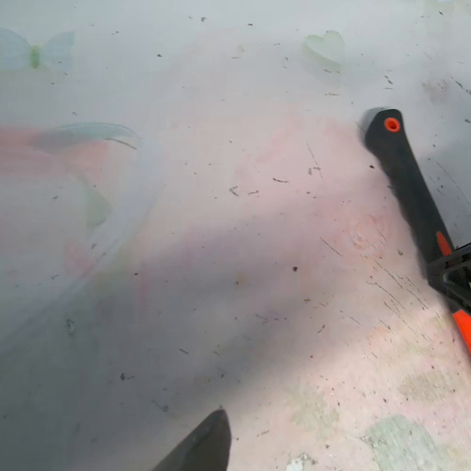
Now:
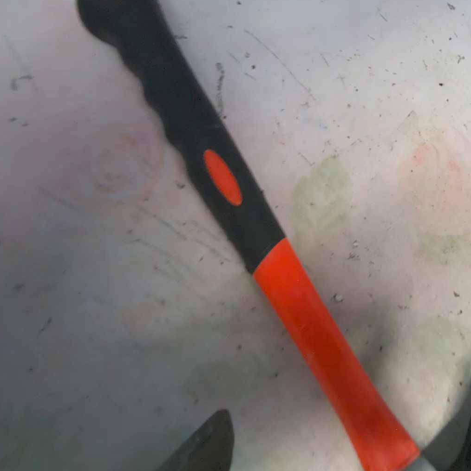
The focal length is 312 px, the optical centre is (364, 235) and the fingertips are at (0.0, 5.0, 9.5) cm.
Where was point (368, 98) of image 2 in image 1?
out of view
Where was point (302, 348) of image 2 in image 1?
out of view
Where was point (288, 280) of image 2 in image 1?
out of view
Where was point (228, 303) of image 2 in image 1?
[426, 336]
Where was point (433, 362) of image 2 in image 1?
out of view
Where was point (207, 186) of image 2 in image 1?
[429, 258]
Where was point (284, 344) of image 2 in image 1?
[459, 371]
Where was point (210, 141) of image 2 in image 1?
[435, 228]
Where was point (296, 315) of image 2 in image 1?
out of view
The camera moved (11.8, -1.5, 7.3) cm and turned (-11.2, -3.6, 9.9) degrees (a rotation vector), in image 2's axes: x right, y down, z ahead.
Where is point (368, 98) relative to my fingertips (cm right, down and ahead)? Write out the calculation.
Same point in image 1: out of view, so can't triangulate
Depth ≈ 16.0 cm
Right of the camera ≈ 0.2 cm
Down from the camera ≈ -6.6 cm
From the fingertips = (right, down, depth) - fingertips = (0.2, -6.6, 16.0) - (0.0, 5.0, 9.5) = (0.2, -11.6, 6.5) cm
Between the fingers? no
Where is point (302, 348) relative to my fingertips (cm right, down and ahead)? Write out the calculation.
Same point in image 1: out of view, so can't triangulate
Depth ≈ 12.4 cm
Right of the camera ≈ -2.5 cm
Down from the camera ≈ 4.1 cm
From the fingertips = (right, down, depth) - fingertips = (-2.5, 4.1, 12.4) - (0.0, 5.0, 9.5) = (-2.5, -0.9, 2.9) cm
Between the fingers? no
